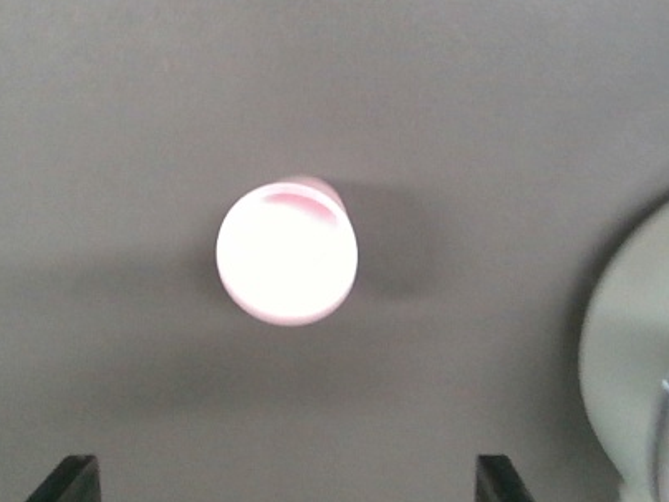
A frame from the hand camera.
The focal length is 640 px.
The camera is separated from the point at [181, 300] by 44.1 centimetres.
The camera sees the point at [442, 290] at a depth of 43.0 centimetres.
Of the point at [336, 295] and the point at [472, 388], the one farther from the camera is the point at [472, 388].
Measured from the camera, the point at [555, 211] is 41.3 centimetres away.
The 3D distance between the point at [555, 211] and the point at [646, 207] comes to 5.7 centimetres.
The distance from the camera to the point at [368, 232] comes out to 42.2 centimetres.
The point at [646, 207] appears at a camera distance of 40.9 centimetres.
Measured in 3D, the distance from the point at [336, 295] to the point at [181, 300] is 13.7 centimetres.
